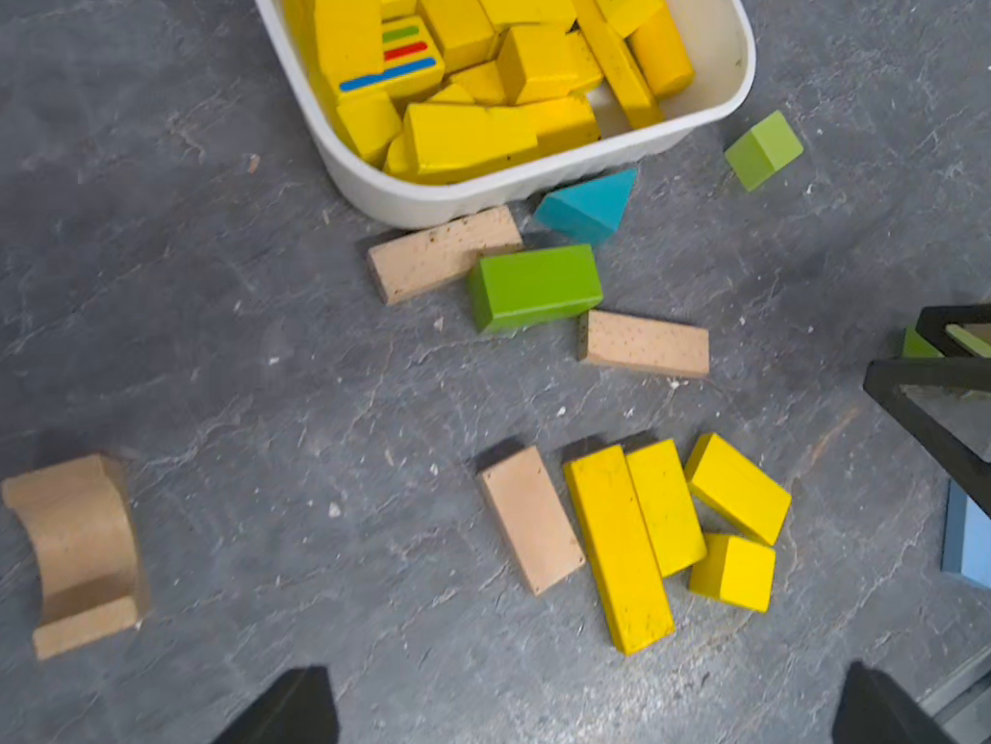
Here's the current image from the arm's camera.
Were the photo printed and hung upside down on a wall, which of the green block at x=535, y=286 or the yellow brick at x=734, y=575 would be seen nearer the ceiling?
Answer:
the yellow brick
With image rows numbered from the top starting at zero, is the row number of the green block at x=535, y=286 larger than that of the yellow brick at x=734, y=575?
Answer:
no
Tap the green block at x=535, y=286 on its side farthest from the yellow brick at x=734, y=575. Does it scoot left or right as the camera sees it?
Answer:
right
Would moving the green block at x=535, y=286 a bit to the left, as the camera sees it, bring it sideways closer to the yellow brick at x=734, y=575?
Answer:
no
